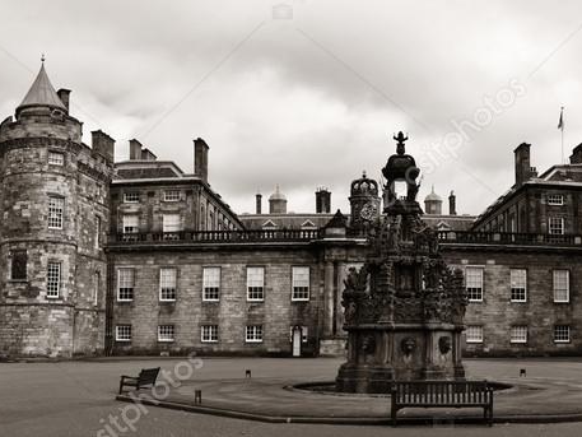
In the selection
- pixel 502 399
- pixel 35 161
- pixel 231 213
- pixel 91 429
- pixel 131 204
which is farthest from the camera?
pixel 231 213

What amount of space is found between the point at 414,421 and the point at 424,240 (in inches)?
293

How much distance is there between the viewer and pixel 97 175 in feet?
163

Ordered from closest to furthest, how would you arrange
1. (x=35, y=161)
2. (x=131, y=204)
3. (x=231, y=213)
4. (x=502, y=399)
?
(x=502, y=399)
(x=35, y=161)
(x=131, y=204)
(x=231, y=213)

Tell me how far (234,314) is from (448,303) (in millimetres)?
27294

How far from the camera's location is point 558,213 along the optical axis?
170 feet

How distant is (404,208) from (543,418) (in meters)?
7.87

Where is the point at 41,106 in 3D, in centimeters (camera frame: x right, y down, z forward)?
(-1100, -496, 4518)

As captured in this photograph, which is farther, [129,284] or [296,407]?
[129,284]

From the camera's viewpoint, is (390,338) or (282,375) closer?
(390,338)

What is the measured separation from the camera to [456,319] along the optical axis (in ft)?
73.8

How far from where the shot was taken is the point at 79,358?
1779 inches

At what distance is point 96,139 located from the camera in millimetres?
51762

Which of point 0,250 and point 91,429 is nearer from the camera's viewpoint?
point 91,429

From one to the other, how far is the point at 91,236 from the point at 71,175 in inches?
153

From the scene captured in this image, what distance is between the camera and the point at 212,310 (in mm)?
48930

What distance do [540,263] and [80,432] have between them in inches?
1452

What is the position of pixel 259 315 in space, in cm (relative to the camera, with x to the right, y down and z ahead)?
(-152, 469, 4855)

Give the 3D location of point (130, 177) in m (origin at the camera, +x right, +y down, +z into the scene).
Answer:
(-9.09, -2.32, 57.72)

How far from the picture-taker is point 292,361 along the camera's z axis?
137ft

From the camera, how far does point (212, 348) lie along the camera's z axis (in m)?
48.5

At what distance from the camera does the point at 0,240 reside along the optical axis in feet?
151

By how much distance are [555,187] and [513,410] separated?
37114 mm
